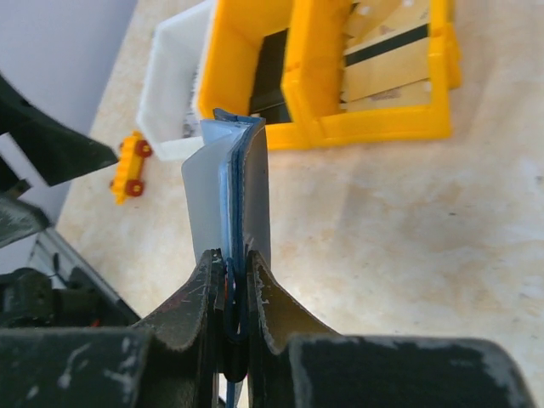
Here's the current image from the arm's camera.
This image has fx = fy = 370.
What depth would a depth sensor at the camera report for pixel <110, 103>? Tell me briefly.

Around 0.694 m.

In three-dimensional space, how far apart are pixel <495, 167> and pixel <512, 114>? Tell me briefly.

0.042 m or so.

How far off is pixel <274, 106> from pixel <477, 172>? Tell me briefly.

Close to 0.222 m.

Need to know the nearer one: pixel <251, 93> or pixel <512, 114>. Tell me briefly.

Pixel <512, 114> is closer to the camera.

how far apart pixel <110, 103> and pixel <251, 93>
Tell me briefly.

It's about 0.382 m.

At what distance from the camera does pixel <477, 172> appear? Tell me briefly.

Looks like 0.298 m.

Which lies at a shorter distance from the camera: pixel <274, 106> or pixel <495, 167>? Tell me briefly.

pixel <495, 167>

